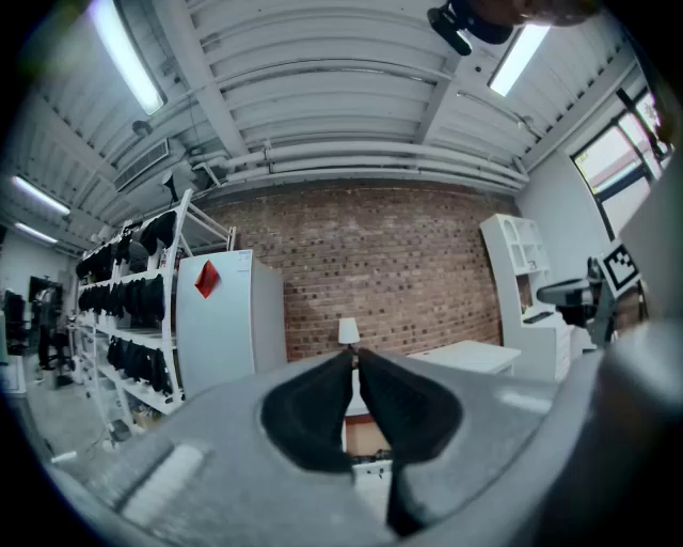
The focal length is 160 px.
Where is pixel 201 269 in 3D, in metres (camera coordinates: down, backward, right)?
(0.001, -0.675, -0.774)

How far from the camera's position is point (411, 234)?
4.775 ft

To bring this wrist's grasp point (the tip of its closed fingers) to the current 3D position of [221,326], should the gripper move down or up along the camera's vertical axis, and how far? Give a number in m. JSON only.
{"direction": "down", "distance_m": 0.220}

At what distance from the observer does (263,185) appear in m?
1.517

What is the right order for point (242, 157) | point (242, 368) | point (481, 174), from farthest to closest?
1. point (481, 174)
2. point (242, 157)
3. point (242, 368)

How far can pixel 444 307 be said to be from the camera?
131.5cm

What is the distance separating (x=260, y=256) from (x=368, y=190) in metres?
1.225

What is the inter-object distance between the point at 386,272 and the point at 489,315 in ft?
3.961

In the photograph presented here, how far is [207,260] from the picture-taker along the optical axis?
69.2 cm

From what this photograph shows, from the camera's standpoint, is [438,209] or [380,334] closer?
[380,334]

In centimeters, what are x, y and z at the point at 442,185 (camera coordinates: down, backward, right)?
(-100.7, -164.3, 112.1)

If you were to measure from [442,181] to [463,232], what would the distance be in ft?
2.269

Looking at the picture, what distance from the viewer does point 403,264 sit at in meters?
1.384

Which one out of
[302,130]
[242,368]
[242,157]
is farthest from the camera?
[302,130]

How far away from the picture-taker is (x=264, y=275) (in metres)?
0.879

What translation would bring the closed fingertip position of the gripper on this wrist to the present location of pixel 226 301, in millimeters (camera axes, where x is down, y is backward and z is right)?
(103, -554, -595)

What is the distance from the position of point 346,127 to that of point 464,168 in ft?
4.403

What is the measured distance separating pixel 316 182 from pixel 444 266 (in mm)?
1532

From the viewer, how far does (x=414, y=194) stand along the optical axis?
61.83 inches

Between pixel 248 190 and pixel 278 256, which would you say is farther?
pixel 248 190

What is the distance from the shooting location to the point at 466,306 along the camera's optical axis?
4.354 feet

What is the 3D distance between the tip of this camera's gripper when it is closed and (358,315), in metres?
1.201

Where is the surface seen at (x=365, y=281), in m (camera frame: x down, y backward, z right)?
(0.100, -1.333, 0.143)

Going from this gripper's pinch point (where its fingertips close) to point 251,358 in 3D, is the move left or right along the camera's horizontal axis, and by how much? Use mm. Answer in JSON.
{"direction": "left", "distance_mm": 450}

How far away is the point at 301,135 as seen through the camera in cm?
131.5

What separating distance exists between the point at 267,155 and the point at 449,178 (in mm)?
1979

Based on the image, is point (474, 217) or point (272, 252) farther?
point (474, 217)
